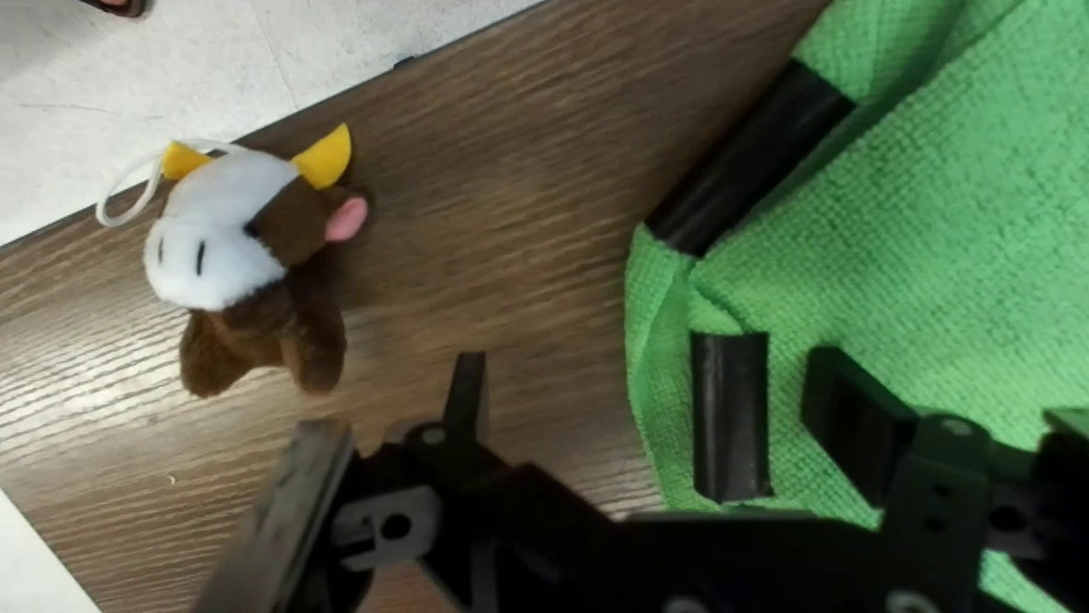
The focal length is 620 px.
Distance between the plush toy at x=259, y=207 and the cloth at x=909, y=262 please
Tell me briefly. Between the plush toy at x=259, y=207 and the cloth at x=909, y=262, the distance is 15 centimeters.
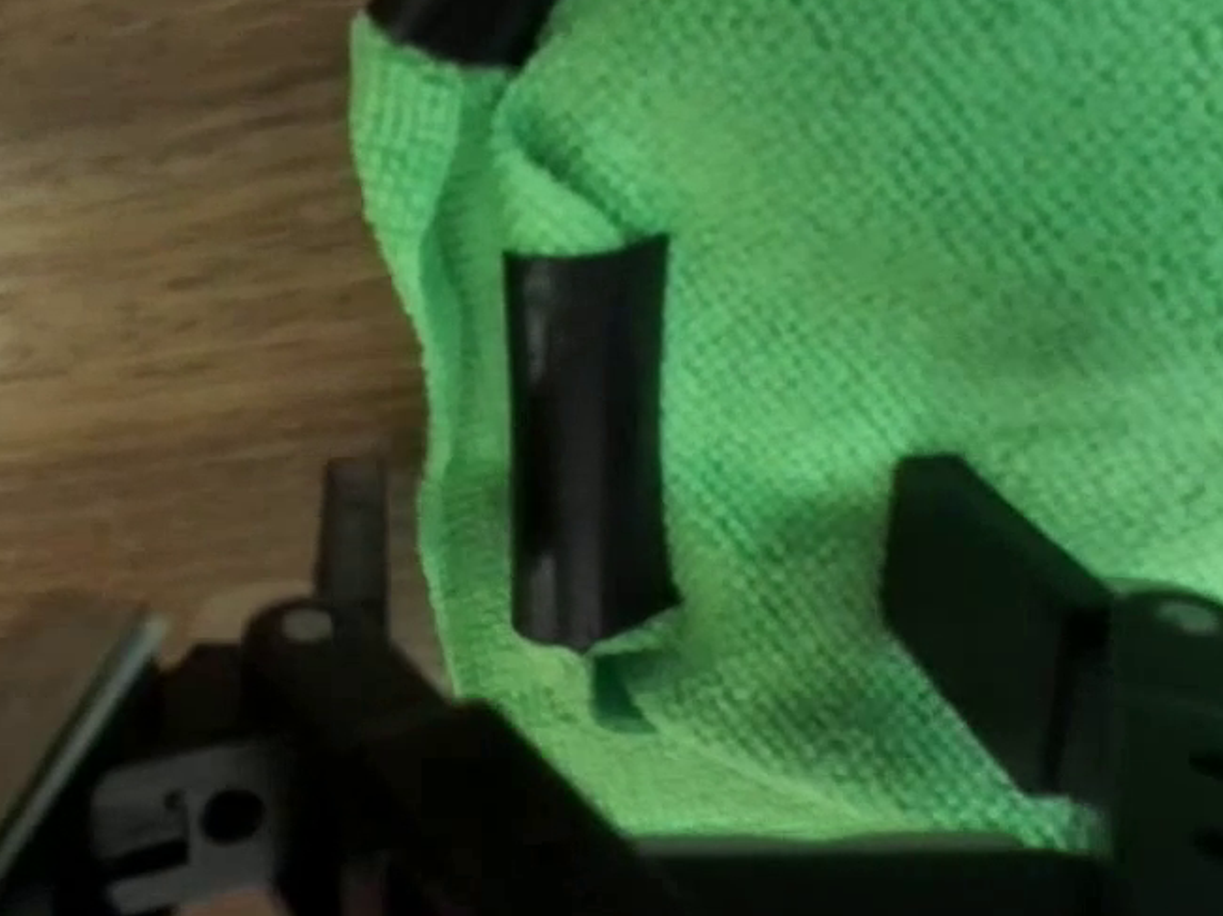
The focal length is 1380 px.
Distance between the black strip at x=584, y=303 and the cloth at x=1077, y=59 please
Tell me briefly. Between the black strip at x=584, y=303 and the cloth at x=1077, y=59, the distance is 5 centimeters.
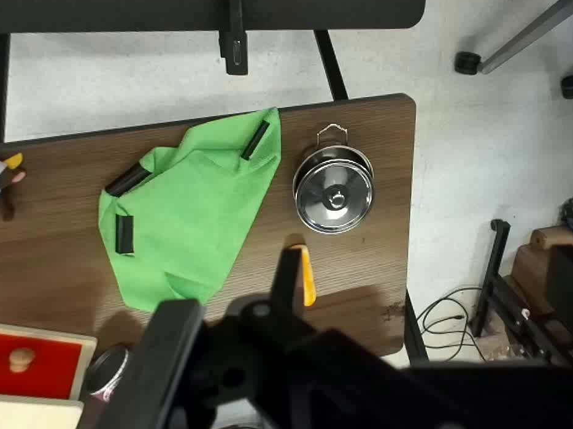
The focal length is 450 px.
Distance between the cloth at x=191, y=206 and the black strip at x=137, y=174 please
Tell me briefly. Between the cloth at x=191, y=206 and the black strip at x=137, y=174, the distance is 7 centimeters.
